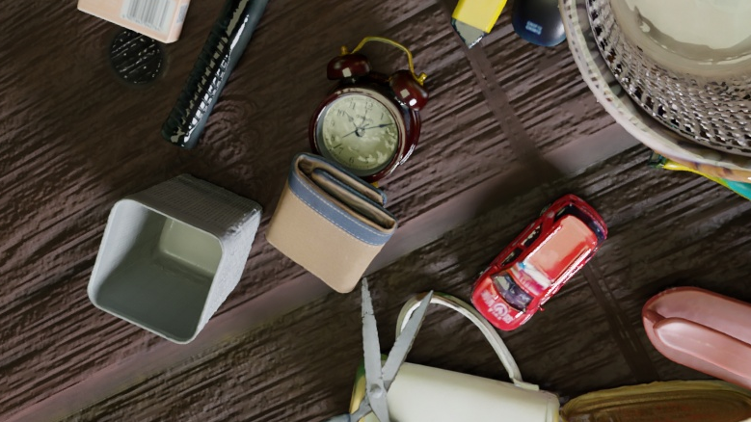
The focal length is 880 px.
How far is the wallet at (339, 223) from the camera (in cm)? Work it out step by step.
Edges: (291, 163), (393, 234)
Real size ≈ 9.5 cm
Apparent size = √((393 − 291)² + (234 − 163)²) = 124 px
Depth = focal length × real size ÷ apparent size = 880 × 9.5 ÷ 124 = 67.4 cm
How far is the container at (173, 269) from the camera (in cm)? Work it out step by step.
Edges: (202, 179), (140, 327)
Real size ≈ 12.5 cm
Apparent size = √((202 − 140)² + (327 − 179)²) = 160 px
Depth = focal length × real size ÷ apparent size = 880 × 12.5 ÷ 160 = 68.8 cm
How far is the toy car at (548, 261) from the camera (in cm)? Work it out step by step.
Edges: (594, 208), (484, 318)
Real size ≈ 11.8 cm
Apparent size = √((594 − 484)² + (318 − 208)²) = 156 px
Depth = focal length × real size ÷ apparent size = 880 × 11.8 ÷ 156 = 66.6 cm
